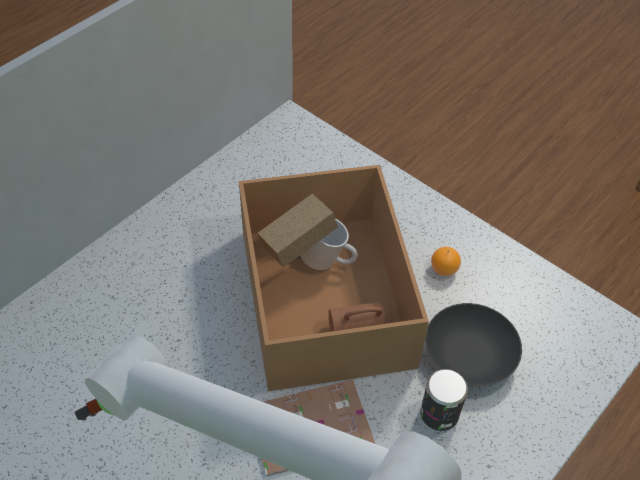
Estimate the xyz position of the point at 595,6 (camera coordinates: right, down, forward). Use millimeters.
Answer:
(1259, -1067, 3764)

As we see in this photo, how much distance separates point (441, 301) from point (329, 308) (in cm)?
23.7

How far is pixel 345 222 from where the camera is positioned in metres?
1.858

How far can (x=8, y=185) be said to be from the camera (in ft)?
5.012

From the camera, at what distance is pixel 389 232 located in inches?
66.72

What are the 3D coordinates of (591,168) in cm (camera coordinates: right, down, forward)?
(102.8, -27.1, 311.9)

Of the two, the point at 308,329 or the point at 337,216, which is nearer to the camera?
the point at 308,329

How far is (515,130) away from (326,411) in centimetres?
199.5

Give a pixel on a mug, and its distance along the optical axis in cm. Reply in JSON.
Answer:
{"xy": [329, 254], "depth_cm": 170.8}

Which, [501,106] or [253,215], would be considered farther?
[501,106]

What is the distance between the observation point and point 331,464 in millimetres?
817

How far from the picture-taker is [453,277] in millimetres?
1771

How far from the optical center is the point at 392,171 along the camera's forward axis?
196.4cm

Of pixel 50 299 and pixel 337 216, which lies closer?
pixel 50 299

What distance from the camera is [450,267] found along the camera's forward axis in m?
1.733

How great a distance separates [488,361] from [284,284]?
0.449 meters

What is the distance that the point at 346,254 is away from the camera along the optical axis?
5.908 ft

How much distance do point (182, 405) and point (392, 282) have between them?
85.2cm
